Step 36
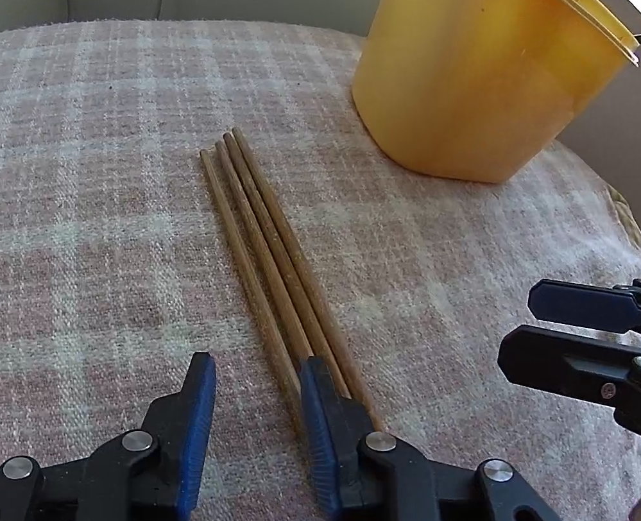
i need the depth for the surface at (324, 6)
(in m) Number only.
0.420
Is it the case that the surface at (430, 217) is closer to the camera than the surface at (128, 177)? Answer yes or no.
no
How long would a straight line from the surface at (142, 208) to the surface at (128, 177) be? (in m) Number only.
0.021
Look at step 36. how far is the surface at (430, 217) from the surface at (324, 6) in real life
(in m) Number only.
0.353
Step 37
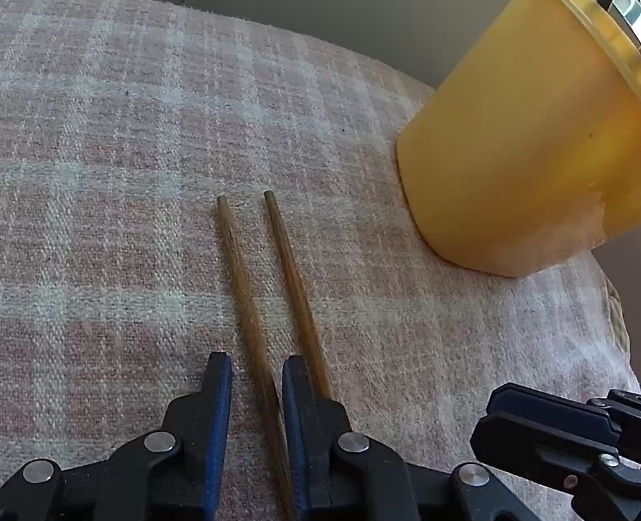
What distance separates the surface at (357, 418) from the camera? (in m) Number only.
0.138
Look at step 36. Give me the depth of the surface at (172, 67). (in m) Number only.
0.219
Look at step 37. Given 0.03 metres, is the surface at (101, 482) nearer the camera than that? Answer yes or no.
no
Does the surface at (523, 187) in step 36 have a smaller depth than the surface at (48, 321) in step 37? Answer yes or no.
no
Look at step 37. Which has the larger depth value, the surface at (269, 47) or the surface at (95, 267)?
surface at (269, 47)
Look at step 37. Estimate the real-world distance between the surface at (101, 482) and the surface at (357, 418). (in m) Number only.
0.099
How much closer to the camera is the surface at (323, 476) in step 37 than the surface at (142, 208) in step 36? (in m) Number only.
0.090
